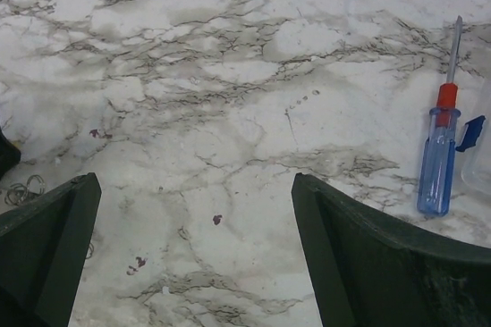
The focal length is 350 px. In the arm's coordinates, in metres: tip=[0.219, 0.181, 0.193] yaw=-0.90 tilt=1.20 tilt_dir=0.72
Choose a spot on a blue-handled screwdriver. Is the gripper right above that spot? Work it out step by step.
Blue-handled screwdriver: pixel (434, 194)
Going straight down, the gripper lands at: (228, 224)
Gap right in the image ≈ 0.174 m
Gap up in the image ≈ 0.018 m
Image right, in the arm's axes = (cos(yaw), sin(yaw)) = (cos(-0.90), sin(-0.90)) = (0.622, -0.783)
Image up, in the arm's axes = (-sin(yaw), cos(yaw)) = (0.783, 0.622)
Move = gap right · image right + gap up · image up = 0.174 · (0.622, -0.783) + 0.018 · (0.783, 0.622) = (0.122, -0.125) m
Goal = tip + move = (0.219, 0.181) + (0.122, -0.125) = (0.341, 0.056) m
Length of the move = √(0.122² + (-0.125)²) = 0.175 m
Lined up (within 0.02 m)? 0.175 ≥ 0.02, so no
